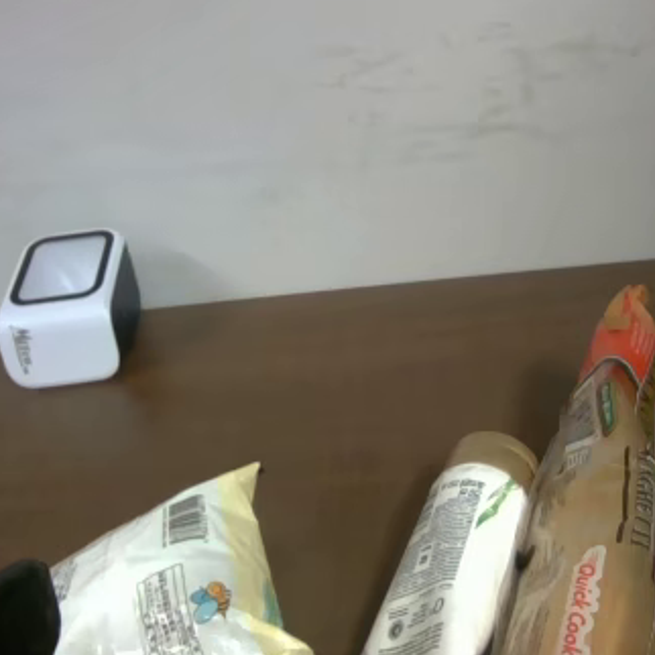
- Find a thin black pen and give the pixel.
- I can't see the thin black pen here.
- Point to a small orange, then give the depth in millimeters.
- I don't see a small orange.
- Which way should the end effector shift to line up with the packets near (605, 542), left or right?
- Right
